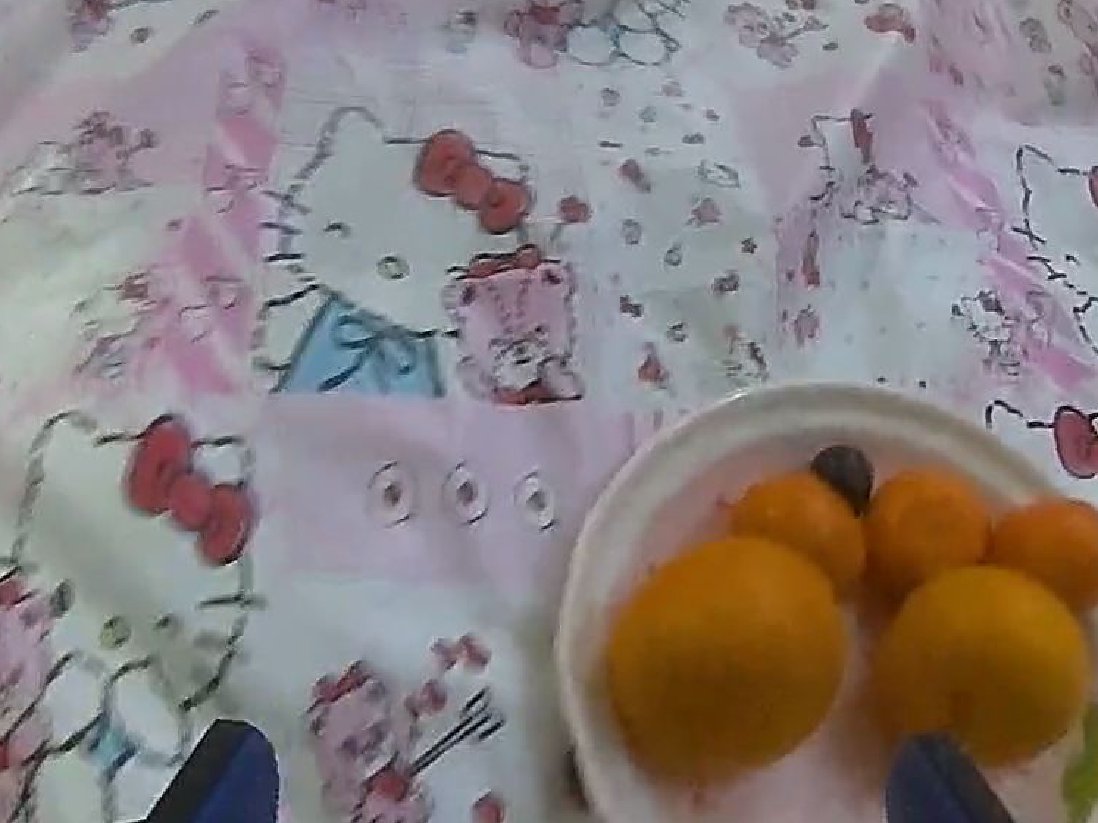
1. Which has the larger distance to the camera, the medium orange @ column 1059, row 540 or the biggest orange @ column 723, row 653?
the medium orange
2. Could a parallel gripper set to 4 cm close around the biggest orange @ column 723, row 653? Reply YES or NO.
NO
